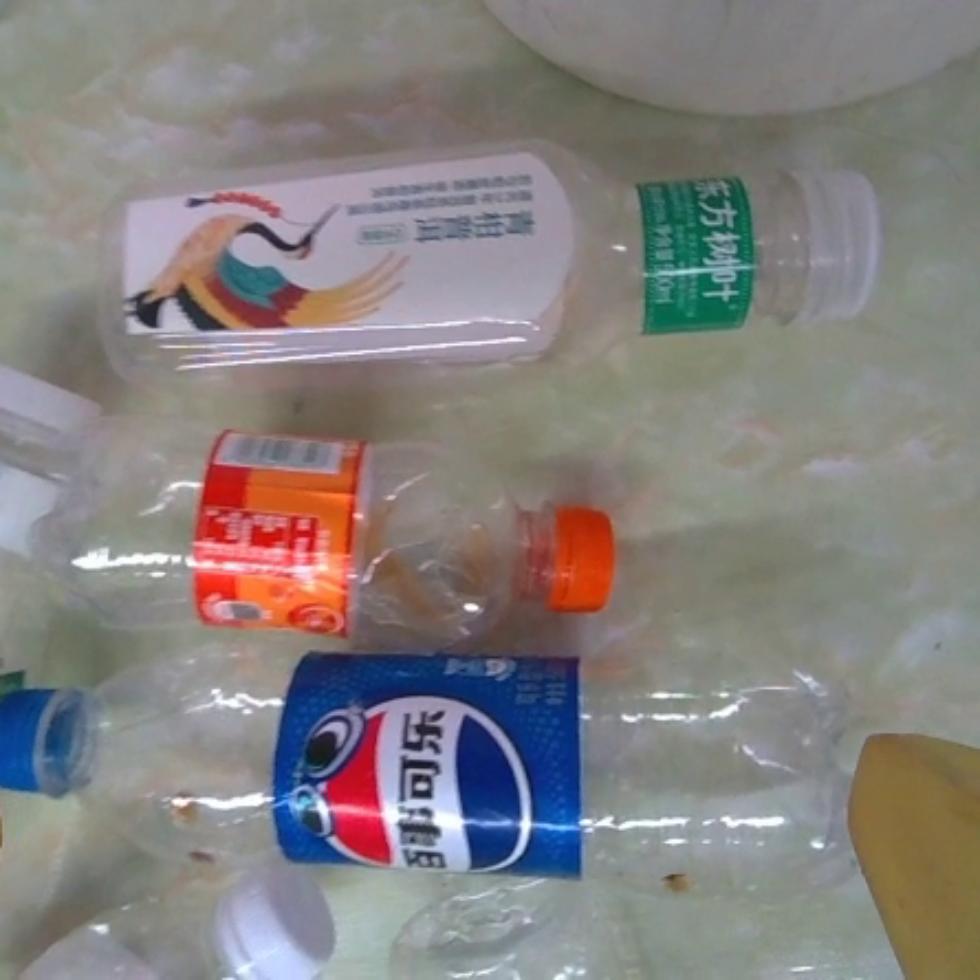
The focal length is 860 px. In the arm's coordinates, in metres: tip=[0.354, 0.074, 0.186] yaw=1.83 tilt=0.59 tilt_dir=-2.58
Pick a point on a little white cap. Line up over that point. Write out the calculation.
Little white cap: at (274, 926)
Spot straight below the gripper: (523, 651)
Gap right in the image ≈ -0.068 m
Gap up in the image ≈ -0.071 m
Image right, in the arm's axes = (cos(yaw), sin(yaw)) = (cos(1.83), sin(1.83)) = (-0.256, 0.967)
Image up, in the arm's axes = (-sin(yaw), cos(yaw)) = (-0.967, -0.256)
Move = gap right × image right + gap up × image up = -0.068 × (-0.256, 0.967) + (-0.071) × (-0.967, -0.256) = (0.086, -0.048) m
Goal = tip + move = (0.354, 0.074) + (0.086, -0.048) = (0.440, 0.026) m
Distance to move = √(0.086² + (-0.048)²) = 0.098 m
Lined up to begin with (within 0.02 m)? 0.098 ≥ 0.02, so no
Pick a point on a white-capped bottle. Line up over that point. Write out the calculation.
White-capped bottle: at (494, 252)
Spot straight below the gripper: (523, 651)
Gap right in the image ≈ -0.001 m
Gap up in the image ≈ 0.100 m
Image right, in the arm's axes = (cos(yaw), sin(yaw)) = (cos(1.83), sin(1.83)) = (-0.256, 0.967)
Image up, in the arm's axes = (-sin(yaw), cos(yaw)) = (-0.967, -0.256)
Move = gap right × image right + gap up × image up = -0.001 × (-0.256, 0.967) + 0.100 × (-0.967, -0.256) = (-0.096, -0.027) m
Goal = tip + move = (0.354, 0.074) + (-0.096, -0.027) = (0.258, 0.047) m
Distance to move = √((-0.096)² + (-0.027)²) = 0.100 m
Lined up to begin with (within 0.02 m)? 0.100 ≥ 0.02, so no
